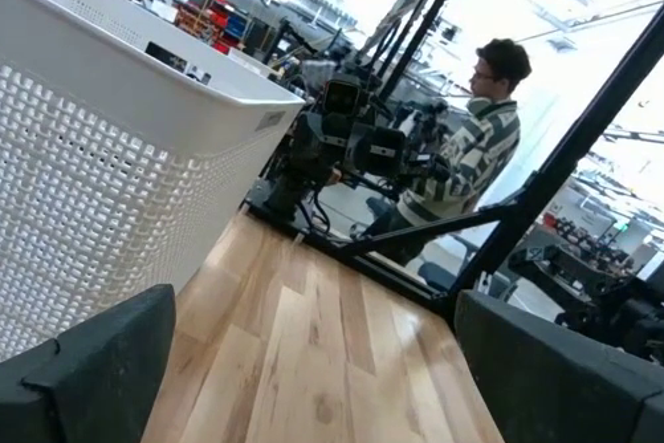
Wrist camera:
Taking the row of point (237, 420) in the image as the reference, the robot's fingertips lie above it.
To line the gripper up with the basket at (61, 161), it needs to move 9 cm left.
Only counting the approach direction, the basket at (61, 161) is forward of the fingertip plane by 6 cm.
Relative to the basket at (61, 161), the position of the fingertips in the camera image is lower.
